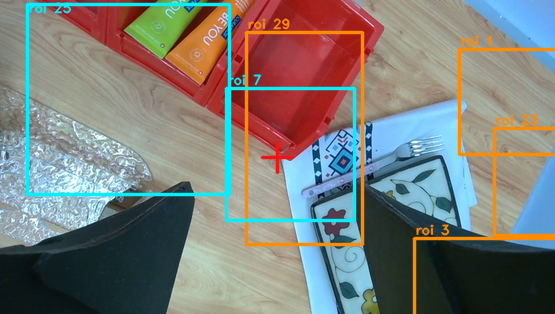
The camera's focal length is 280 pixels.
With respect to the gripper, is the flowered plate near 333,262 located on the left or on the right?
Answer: right
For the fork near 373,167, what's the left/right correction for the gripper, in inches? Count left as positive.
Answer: -5.6
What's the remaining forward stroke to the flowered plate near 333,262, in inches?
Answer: 2.0
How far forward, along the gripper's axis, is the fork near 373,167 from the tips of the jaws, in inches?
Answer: 6.2
